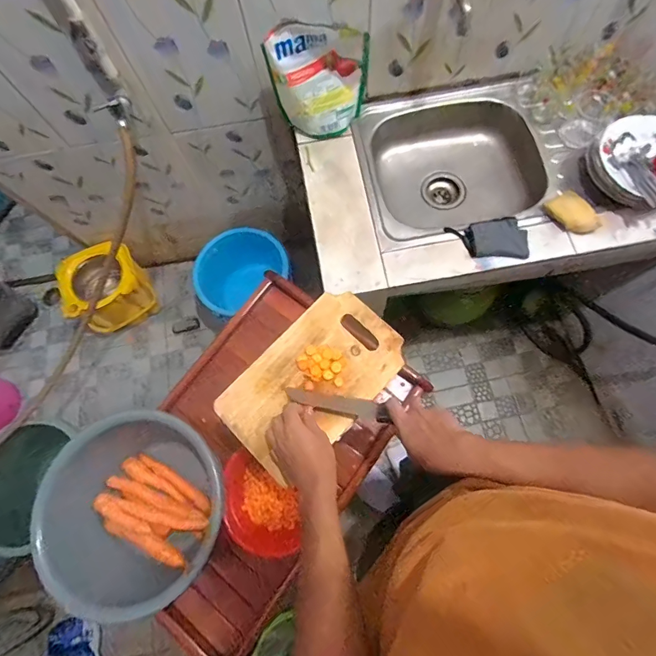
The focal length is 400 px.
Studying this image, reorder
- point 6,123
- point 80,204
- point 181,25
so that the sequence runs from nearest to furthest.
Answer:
1. point 181,25
2. point 6,123
3. point 80,204

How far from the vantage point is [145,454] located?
2.687 feet

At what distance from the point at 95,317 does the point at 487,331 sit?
1.449 m

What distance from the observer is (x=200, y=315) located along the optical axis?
1553 millimetres

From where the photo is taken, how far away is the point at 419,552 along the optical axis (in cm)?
39.2

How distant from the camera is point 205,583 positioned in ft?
2.463

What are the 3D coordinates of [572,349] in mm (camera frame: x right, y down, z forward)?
(863, 74, 1402)

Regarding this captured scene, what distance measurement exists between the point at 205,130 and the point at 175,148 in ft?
0.383

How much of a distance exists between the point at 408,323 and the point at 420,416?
3.072 feet

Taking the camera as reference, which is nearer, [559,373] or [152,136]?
[152,136]

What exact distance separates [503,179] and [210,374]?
83.8 cm

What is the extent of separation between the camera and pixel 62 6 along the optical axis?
0.650 metres

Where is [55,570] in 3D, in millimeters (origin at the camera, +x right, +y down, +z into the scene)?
(-411, 365, 625)

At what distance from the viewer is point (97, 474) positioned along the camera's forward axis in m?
0.825

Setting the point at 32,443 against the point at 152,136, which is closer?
the point at 152,136

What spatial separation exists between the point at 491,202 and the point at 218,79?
2.279 feet

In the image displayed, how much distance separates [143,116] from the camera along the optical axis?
88.9 cm

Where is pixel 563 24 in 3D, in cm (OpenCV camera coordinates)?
(50.3, -64.9, 80.9)

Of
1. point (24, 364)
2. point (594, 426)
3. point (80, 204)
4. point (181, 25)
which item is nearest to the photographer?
point (181, 25)

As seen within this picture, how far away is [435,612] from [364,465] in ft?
1.590

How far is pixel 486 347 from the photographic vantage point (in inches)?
58.46

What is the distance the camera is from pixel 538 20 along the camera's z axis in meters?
0.798

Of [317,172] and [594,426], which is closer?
[317,172]
